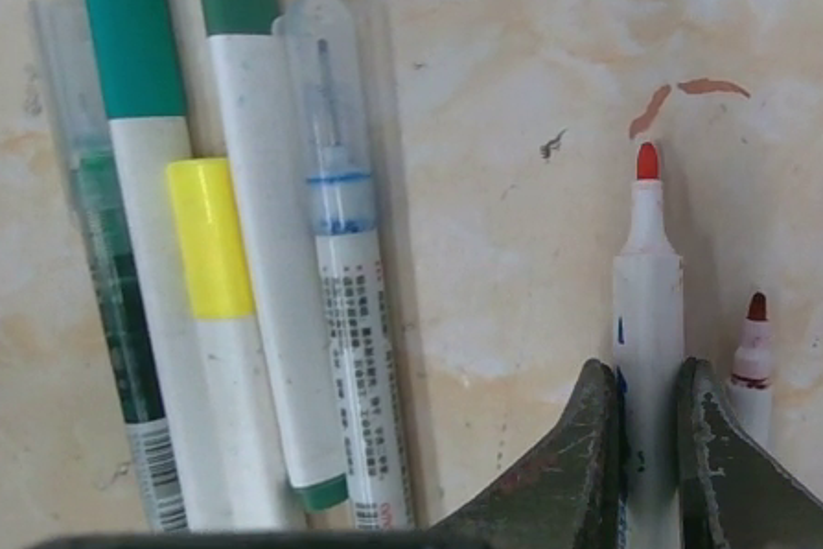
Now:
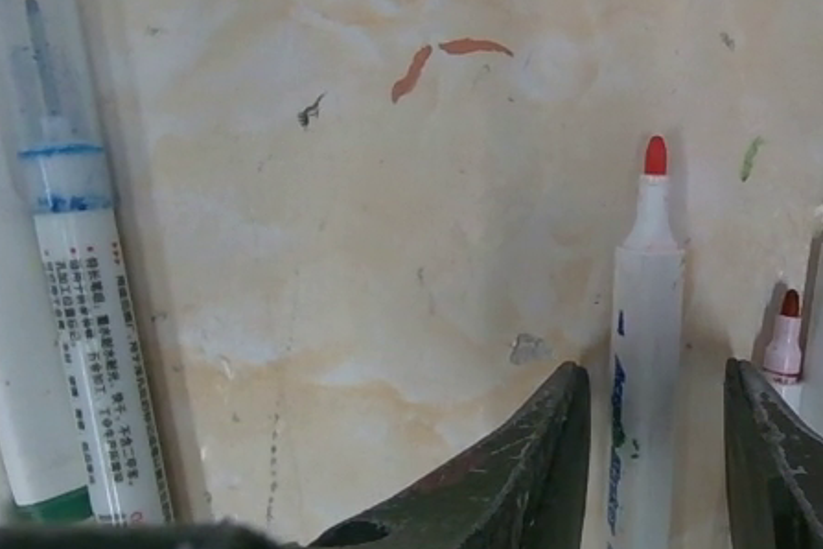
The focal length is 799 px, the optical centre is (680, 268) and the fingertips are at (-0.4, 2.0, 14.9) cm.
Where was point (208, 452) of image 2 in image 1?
[443, 453]
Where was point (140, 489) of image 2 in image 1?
[388, 483]
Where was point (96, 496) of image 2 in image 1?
[353, 485]
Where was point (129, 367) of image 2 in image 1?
[384, 374]
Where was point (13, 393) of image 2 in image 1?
[293, 390]
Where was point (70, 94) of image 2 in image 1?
[349, 127]
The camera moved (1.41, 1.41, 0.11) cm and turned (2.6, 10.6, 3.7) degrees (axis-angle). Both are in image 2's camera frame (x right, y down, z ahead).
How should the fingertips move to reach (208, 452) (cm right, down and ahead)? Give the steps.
Match in image 1: (443, 453)
Lens distortion: small
With the camera's turn undone = (443, 453) rotated by (-2.6, -10.6, -3.7) degrees = (282, 529)
Shift in y = 529 − 452 = 77 px
Pixels from centre = 529 − 268 = 261 px
Depth = (focal length × move down − pixels from centre × move ahead) ÷ shift = (799 × 1.41 − 261 × 0.11) ÷ 77 = (1126.59 − 28.71) ÷ 77 = 1097.88 ÷ 77 = 14.3 cm
Right of the camera ≈ -8.6 cm
Down from the camera ≈ 3.3 cm
From the fingertips = (right, down, depth) − fingertips = (-8.6, 3.3, 14.3) − (-0.4, 2.0, 14.9) = (-8.2, 1.3, -0.6) cm
Between the fingers? no
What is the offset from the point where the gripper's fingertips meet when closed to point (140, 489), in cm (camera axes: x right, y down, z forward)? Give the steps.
Match in image 1: (388, 483)
Lens distortion: small
With the camera's turn undone = (388, 483) rotated by (-2.6, -10.6, -3.7) degrees = (218, 570)
Shift in y = 570 − 489 = 81 px
Pixels from centre = 570 − 268 = 302 px
Depth = (focal length × move down − pixels from centre × move ahead) ÷ shift = (799 × 1.41 − 302 × 0.11) ÷ 81 = (1126.59 − 33.22) ÷ 81 = 1093.37 ÷ 81 = 13.5 cm
Right of the camera = (x − centre x) × depth ÷ focal length = (140 − 680) × 13.5 ÷ 799 = -9.1 cm
Down from the camera = (y − centre y) × depth ÷ focal length = (489 − 268) × 13.5 ÷ 799 = 3.7 cm
From the fingertips = (right, down, depth) − fingertips = (-9.1, 3.7, 13.5) − (-0.4, 2.0, 14.9) = (-8.7, 1.7, -1.4) cm
Between the fingers? no
